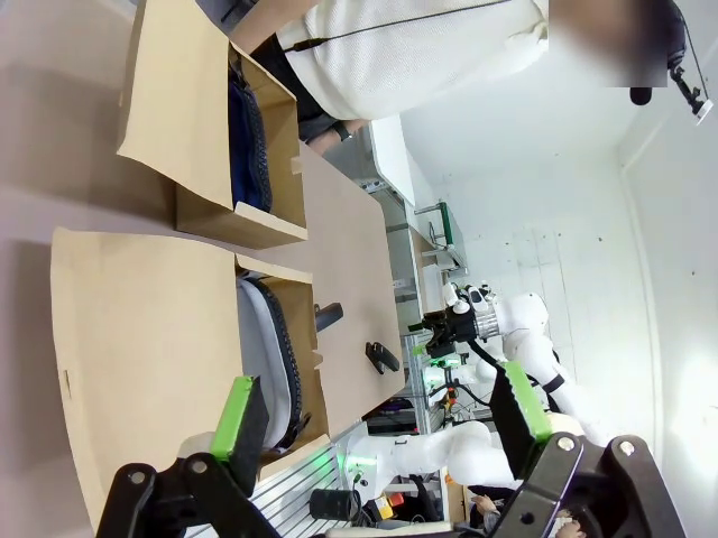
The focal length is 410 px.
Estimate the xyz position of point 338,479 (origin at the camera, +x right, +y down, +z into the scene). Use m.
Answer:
(-0.056, 0.554, 1.009)

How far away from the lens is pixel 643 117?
2.661 meters

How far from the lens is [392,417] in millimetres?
2343

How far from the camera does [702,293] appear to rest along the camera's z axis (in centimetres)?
228.1

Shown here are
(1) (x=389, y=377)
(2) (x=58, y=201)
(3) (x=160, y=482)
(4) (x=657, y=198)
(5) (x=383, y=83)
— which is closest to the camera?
(3) (x=160, y=482)

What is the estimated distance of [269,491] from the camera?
0.740 m

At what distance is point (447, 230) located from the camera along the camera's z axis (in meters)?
2.255

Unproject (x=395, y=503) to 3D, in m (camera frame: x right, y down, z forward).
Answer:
(0.112, 0.697, 1.102)

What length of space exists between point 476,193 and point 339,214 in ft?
9.730

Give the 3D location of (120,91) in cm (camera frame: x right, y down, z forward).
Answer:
(-27.3, -21.1, 37.7)

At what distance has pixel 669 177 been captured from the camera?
2519mm

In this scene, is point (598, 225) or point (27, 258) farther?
point (598, 225)

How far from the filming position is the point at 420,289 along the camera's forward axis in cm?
213.4

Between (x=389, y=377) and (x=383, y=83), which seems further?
(x=389, y=377)

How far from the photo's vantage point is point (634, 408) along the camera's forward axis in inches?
117.78

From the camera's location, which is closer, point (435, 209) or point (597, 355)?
point (435, 209)

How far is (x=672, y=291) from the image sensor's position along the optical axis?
2687 mm

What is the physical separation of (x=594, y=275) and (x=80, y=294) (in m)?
3.761

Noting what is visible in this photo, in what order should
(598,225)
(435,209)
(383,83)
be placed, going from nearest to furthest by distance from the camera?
(383,83) < (435,209) < (598,225)

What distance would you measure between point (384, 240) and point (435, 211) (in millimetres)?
1147

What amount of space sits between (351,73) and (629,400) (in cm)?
370.1

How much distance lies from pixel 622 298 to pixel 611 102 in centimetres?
170.5

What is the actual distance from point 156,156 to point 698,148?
324.7cm
